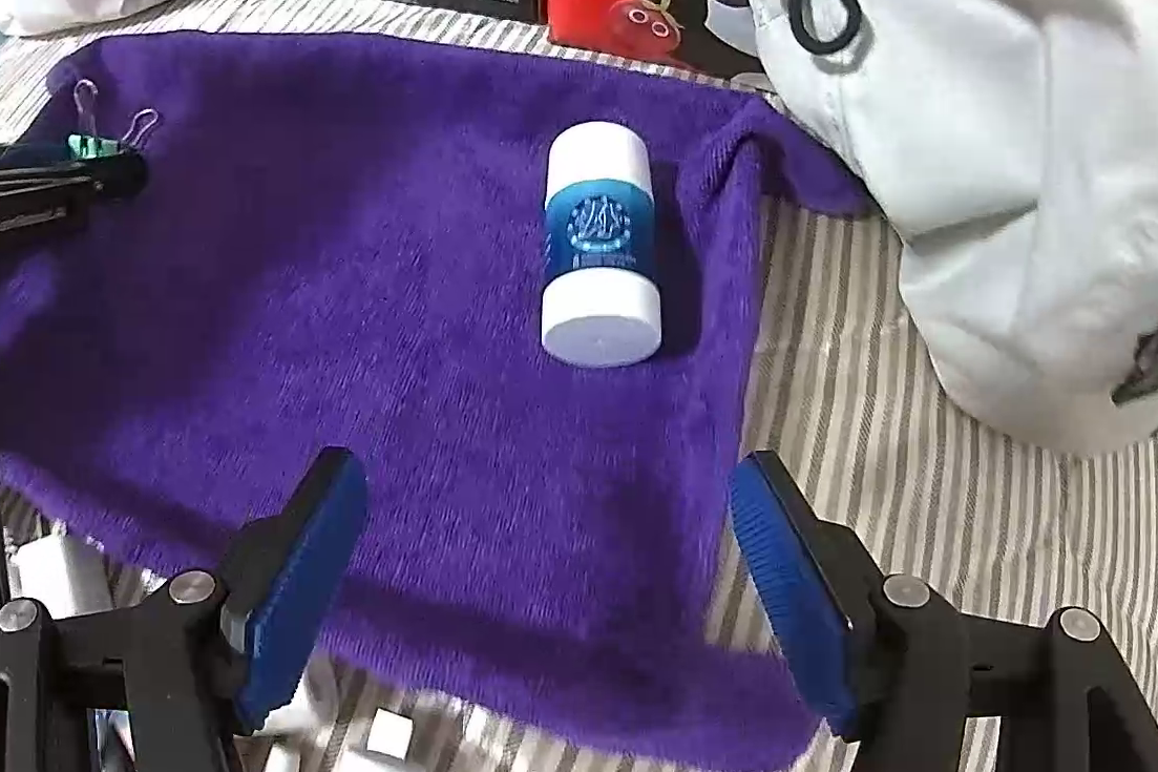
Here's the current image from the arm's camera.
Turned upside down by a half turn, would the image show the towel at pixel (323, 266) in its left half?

No

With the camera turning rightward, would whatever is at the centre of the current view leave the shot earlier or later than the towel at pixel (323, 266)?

Later

